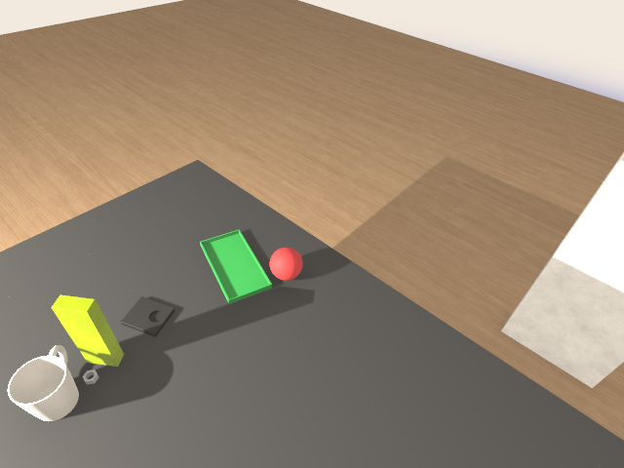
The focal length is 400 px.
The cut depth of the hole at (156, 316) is 6 millimetres.
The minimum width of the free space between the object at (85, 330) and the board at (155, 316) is 47 millimetres.
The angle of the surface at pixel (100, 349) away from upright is 0 deg.
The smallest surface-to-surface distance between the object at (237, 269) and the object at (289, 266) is 13 millimetres.
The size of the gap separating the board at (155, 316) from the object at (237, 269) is 95 millimetres.
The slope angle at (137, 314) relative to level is 0 deg.
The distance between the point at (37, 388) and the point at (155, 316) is 201 millimetres.
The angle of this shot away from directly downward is 46 deg.
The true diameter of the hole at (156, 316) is 27 millimetres.
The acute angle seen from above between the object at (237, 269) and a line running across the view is 61 deg.
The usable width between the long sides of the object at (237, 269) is 86 millimetres.
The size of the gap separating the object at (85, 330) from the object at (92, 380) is 14 millimetres.
